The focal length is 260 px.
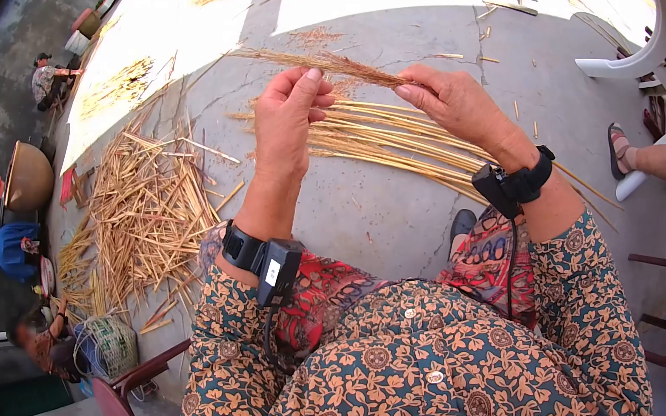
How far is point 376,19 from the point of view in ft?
2.650

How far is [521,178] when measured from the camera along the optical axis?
0.706ft

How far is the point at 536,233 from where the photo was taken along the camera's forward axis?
23.1 cm

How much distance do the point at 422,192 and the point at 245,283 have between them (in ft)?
1.913

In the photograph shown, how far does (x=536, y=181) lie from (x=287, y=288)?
0.897 feet

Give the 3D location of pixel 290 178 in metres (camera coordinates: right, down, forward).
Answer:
(-0.042, -0.029, 0.255)

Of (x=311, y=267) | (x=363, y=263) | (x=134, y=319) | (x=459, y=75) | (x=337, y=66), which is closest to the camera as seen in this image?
(x=459, y=75)

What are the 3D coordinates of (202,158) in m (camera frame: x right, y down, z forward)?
(-0.482, -0.186, 0.869)

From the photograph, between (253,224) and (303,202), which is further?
(303,202)

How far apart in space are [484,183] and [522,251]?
0.114 metres

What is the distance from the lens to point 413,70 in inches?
9.27

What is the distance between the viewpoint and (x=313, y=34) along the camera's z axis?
2.778ft

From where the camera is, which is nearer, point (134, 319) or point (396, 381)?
point (396, 381)

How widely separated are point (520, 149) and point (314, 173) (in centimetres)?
61.5

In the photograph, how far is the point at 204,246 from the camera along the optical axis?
1.043 feet

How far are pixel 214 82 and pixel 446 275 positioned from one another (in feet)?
3.471

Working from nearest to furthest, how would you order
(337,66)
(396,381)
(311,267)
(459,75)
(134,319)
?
(396,381) → (459,75) → (337,66) → (311,267) → (134,319)

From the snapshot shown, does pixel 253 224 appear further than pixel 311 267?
No

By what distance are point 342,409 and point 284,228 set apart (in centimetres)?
18.6

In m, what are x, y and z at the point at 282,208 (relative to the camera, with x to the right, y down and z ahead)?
(-0.051, 0.000, 0.263)

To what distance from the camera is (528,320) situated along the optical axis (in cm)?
28.0

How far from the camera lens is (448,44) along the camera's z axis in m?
0.743

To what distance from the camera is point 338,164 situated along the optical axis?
761 millimetres
